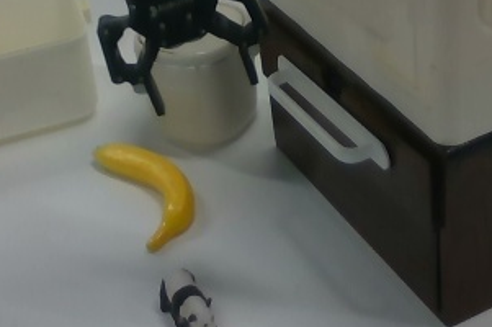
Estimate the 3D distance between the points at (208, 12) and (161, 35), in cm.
4.6
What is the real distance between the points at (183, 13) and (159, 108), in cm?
9.9
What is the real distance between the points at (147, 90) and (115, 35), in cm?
6.0
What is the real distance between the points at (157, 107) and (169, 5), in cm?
10.0
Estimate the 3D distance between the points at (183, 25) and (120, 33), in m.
0.058
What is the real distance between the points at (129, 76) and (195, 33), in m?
0.073
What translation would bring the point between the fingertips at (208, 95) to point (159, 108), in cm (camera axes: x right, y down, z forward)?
-4.5, 1.2, -0.9
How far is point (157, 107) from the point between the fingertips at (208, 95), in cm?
4.9
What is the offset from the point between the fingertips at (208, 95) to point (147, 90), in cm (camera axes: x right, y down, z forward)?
-5.5, -0.5, -1.8
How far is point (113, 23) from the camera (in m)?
0.882
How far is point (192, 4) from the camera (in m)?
0.871
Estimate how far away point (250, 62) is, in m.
0.899
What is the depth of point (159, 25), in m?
0.869
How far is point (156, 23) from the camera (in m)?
0.868
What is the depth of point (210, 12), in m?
0.875
